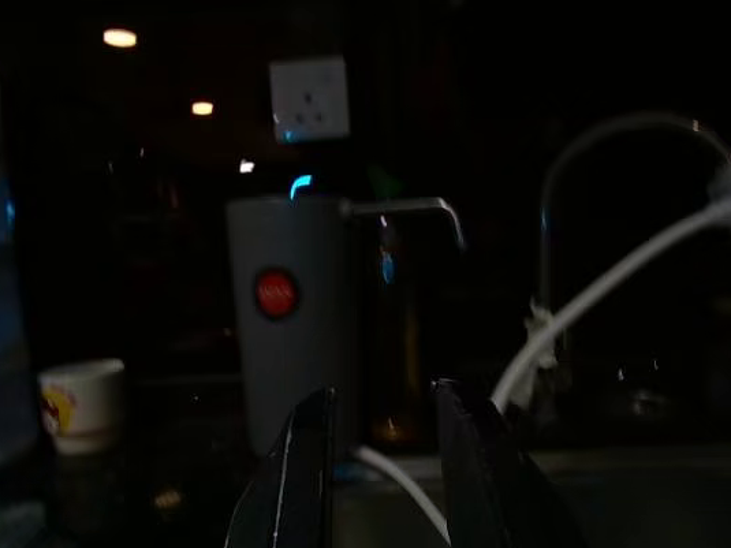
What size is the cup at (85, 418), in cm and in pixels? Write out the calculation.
Real span ≈ 9.8 cm
Edge pixels: (80, 363), (88, 452)
Span in the image = √((88 − 80)² + (452 − 363)²) = 89 px
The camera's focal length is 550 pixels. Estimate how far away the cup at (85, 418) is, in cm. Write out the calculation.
Depth = focal length × real span / span in the image = 550 × 9.8 / 89 = 60.6 cm
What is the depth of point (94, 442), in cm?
56.3
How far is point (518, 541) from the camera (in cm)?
6.7
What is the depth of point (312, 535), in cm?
6.8
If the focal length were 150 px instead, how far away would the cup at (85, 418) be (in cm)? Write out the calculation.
Depth = focal length × real span / span in the image = 150 × 9.8 / 89 = 16.5 cm
